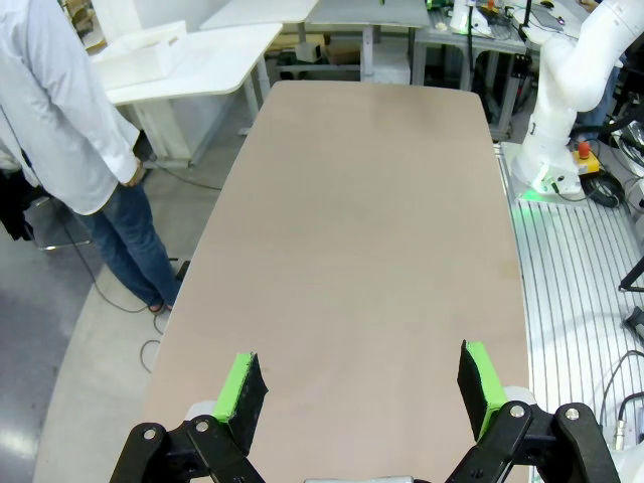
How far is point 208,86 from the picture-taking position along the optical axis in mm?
1091

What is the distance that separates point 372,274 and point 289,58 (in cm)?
262.9

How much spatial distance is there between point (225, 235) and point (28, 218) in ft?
8.13

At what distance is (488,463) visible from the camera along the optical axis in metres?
0.07

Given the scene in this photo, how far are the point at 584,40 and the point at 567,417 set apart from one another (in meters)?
0.82

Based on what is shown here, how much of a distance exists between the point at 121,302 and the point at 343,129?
1.46 metres

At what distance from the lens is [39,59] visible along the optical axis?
52.0cm

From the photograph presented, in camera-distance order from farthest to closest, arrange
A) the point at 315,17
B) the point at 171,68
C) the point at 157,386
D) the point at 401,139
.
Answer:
the point at 315,17
the point at 171,68
the point at 401,139
the point at 157,386

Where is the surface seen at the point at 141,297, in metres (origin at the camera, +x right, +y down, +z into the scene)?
(-0.813, 0.223, 1.492)

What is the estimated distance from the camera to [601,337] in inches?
24.39

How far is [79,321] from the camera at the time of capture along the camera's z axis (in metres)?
1.60

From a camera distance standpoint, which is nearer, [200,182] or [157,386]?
[157,386]

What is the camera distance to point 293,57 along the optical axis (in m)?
2.69

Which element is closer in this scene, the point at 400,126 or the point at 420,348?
the point at 420,348

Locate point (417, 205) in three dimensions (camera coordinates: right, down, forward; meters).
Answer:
(0.185, -0.082, 0.697)

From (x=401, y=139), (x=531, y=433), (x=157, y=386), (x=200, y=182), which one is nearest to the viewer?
(x=531, y=433)

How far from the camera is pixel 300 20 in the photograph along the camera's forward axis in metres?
1.62

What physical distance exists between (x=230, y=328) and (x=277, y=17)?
175.3cm

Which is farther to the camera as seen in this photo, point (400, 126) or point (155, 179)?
point (155, 179)

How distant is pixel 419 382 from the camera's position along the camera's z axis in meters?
0.50

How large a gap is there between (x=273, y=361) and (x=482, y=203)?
1.652ft

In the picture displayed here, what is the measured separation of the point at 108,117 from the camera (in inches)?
28.51

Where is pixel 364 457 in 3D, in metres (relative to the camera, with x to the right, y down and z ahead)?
(0.058, 0.286, 0.440)
